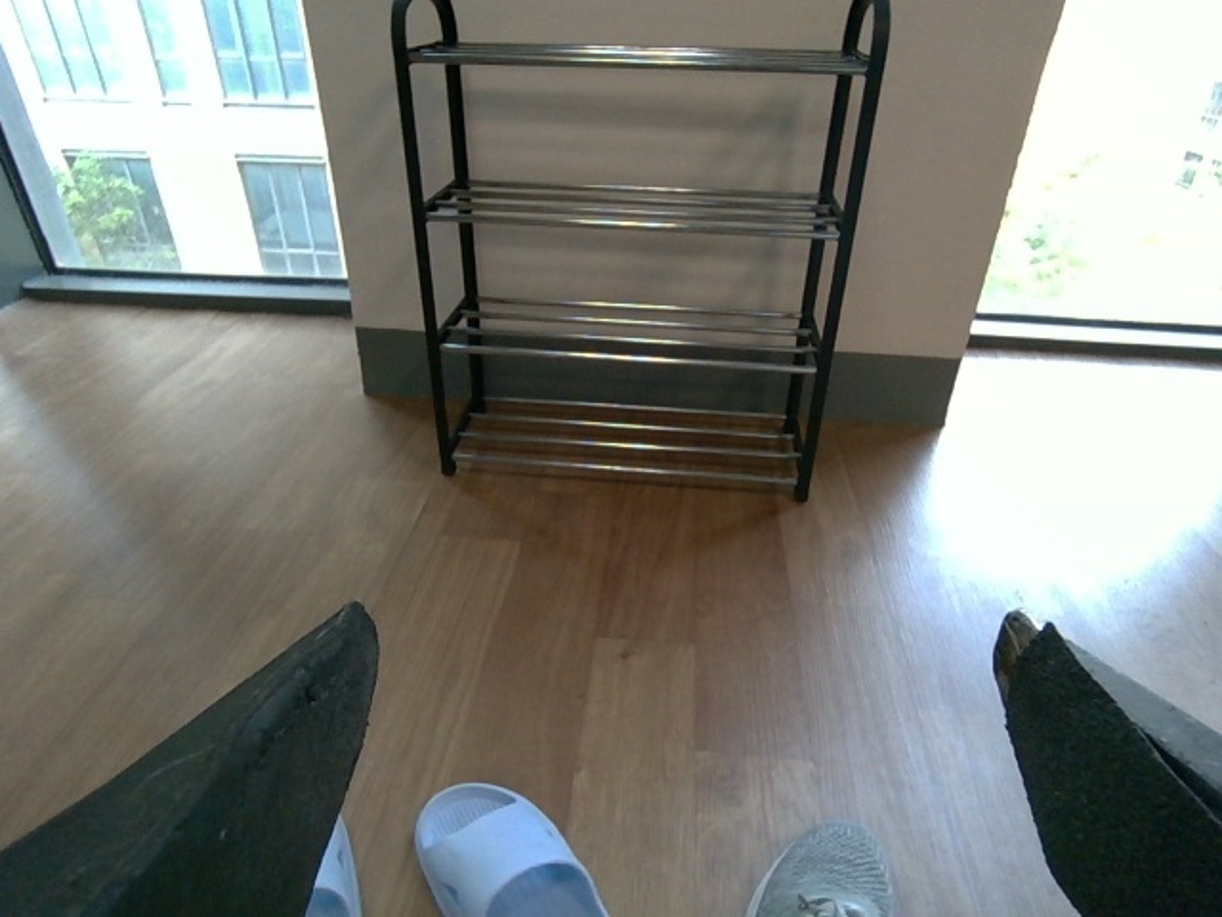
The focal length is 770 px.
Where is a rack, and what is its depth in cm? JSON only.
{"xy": [621, 438], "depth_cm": 115.3}
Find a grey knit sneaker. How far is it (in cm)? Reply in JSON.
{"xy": [833, 874], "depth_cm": 58.0}
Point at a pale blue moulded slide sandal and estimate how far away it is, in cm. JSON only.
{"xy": [493, 860], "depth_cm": 55.2}
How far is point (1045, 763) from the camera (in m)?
0.087
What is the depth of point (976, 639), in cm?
78.9
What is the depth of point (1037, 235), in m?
1.515
